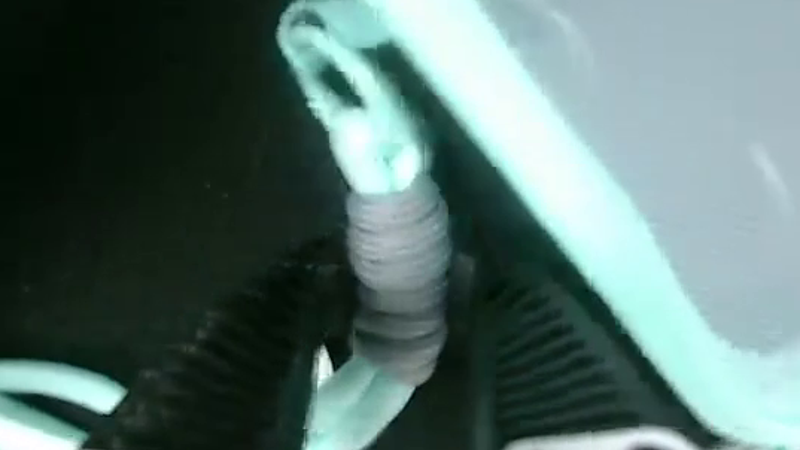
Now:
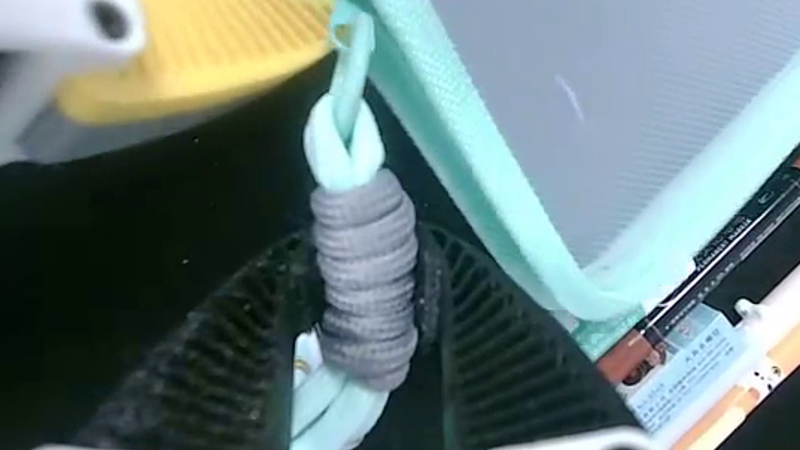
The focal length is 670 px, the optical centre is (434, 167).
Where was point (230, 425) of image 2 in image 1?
on the gripper
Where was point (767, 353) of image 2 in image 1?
out of view
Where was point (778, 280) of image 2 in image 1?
out of view
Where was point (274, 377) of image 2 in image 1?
on the gripper
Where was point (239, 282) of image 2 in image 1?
on the gripper
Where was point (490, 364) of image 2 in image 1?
on the gripper
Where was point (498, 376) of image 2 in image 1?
on the gripper
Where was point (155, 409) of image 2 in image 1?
on the gripper
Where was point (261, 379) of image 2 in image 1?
on the gripper
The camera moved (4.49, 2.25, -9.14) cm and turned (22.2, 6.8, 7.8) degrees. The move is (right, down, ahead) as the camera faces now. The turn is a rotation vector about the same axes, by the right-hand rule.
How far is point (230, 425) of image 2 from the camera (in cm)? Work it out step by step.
Match in image 1: it moves with the camera, so can't triangulate
Depth ~ 8.6 cm
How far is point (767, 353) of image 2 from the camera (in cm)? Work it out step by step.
Match in image 1: out of view, so can't triangulate
Depth ~ 21.2 cm
